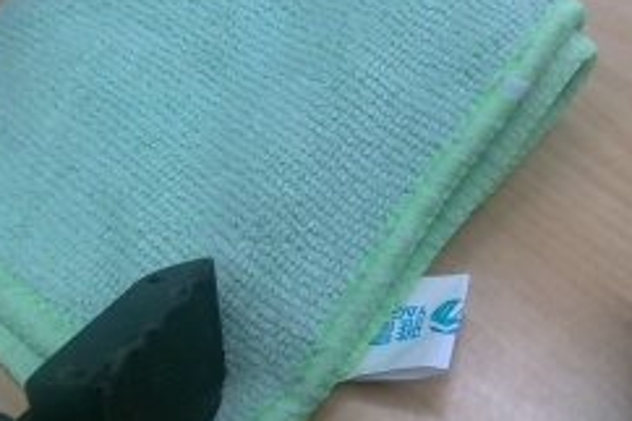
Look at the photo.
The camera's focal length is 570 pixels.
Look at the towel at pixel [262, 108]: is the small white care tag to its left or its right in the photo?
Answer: right
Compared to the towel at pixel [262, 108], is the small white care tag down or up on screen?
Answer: down
